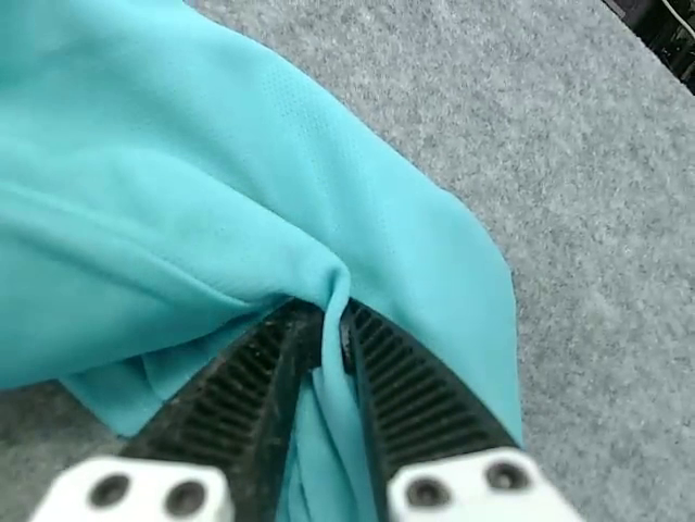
please estimate depth for the spot at pixel x=55, y=500
(Unit: cm) Roughly is fine. Write numbers in words.
Seven centimetres
Could you estimate how far the spot at pixel x=297, y=23 is from the camera in cm? Roughly is fine. Write numbers in words.
Eighteen centimetres
Where along the depth axis is the spot at pixel x=345, y=209, counting from the camera in cm? Roughly is fine. Write numbers in words.
Fourteen centimetres
I need to know: is the spot at pixel x=71, y=426 over 29 centimetres from the camera? Answer yes or no.
No
